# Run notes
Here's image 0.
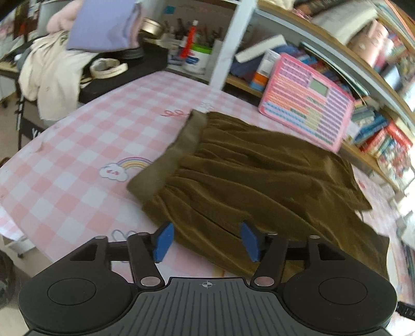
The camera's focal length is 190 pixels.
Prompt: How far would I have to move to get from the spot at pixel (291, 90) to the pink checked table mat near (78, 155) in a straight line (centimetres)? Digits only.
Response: 56.2

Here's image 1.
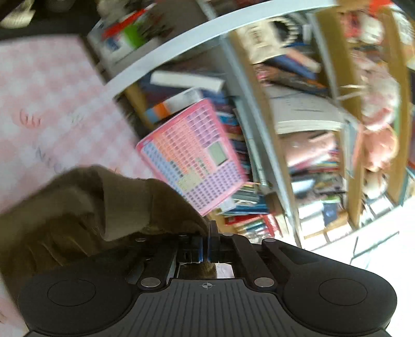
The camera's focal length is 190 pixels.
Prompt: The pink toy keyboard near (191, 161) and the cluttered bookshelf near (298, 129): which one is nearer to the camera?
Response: cluttered bookshelf

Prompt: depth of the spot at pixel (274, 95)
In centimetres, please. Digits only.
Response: 44.6

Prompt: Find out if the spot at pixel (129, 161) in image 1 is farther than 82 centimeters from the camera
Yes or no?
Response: no

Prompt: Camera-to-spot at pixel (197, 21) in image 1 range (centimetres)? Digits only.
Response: 49.9

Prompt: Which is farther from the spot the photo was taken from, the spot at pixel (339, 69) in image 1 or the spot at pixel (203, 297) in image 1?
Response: spot at pixel (339, 69) in image 1

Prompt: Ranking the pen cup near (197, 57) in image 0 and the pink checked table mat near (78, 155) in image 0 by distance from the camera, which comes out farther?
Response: pen cup

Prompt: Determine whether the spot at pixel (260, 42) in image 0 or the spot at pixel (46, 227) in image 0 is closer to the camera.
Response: spot at pixel (46, 227) in image 0

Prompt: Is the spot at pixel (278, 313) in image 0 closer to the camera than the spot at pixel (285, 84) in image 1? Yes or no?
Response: yes

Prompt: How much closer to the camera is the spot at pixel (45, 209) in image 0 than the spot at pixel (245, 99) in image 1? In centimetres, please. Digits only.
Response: 38.3

